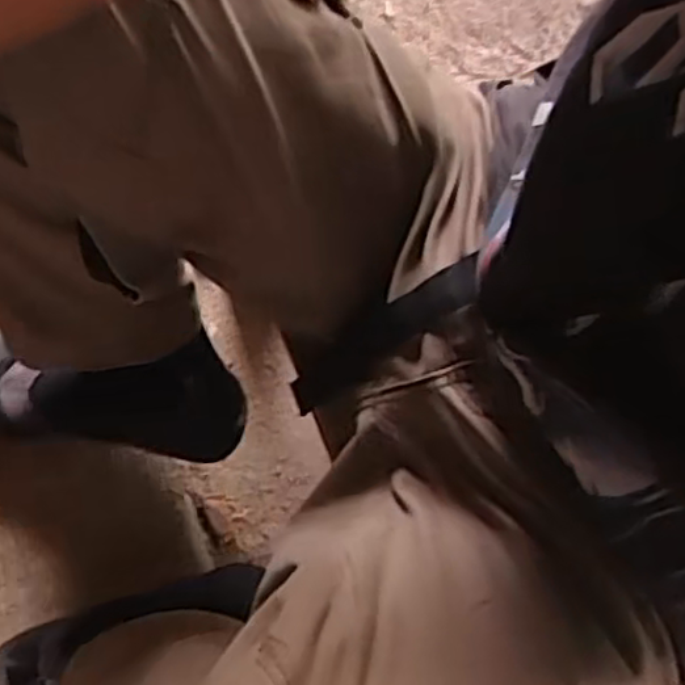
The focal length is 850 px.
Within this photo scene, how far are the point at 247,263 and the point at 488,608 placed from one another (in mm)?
208

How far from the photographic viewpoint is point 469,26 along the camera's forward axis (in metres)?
0.957

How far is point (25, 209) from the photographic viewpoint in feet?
1.495

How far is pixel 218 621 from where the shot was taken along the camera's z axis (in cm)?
58.9

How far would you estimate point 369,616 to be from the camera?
385 millimetres

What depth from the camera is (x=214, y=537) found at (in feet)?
2.568

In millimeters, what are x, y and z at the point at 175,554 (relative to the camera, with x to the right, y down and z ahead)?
(-158, 196, 778)

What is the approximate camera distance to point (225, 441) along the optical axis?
0.712 m

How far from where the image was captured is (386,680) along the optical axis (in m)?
0.360

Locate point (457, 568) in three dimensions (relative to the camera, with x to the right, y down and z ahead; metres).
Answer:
(0.049, 0.106, 0.427)

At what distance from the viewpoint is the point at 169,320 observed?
1.894 feet

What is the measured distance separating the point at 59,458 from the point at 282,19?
492 millimetres

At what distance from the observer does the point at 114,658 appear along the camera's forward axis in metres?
0.547

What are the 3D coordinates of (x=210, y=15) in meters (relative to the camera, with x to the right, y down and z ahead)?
(-0.062, -0.150, 0.382)
